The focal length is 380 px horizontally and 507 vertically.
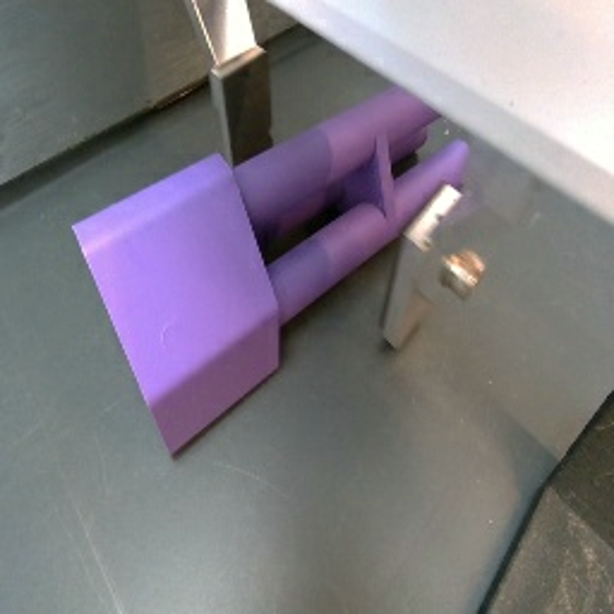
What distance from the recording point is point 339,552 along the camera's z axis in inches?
4.04

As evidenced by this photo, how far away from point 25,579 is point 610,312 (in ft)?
0.666

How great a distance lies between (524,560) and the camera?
9.6cm

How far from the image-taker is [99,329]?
136 millimetres

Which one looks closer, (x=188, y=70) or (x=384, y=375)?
(x=384, y=375)

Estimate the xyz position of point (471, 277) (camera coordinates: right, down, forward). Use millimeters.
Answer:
(48, -6, 103)

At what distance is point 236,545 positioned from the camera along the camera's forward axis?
4.08 inches

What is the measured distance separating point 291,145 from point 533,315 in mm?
102

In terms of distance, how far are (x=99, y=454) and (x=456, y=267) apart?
115 mm

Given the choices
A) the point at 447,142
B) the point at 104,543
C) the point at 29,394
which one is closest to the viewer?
the point at 104,543

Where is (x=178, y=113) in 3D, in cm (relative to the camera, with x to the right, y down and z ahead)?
(-6.5, -7.8, 20.0)

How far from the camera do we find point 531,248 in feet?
0.511

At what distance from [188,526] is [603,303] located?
16.0 cm

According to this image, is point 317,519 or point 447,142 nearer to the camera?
point 317,519

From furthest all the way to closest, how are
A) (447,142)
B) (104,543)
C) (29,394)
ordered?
(447,142) → (29,394) → (104,543)

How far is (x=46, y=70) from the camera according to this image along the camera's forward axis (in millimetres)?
167

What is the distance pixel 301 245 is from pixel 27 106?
5.33 inches

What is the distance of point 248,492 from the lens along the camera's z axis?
11.0cm

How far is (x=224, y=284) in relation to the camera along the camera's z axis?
0.329 ft

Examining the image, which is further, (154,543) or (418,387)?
(418,387)

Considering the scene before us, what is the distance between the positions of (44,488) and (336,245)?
0.353 ft

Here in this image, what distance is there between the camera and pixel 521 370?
0.129 m

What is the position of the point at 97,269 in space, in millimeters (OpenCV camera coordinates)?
(-47, -7, 87)
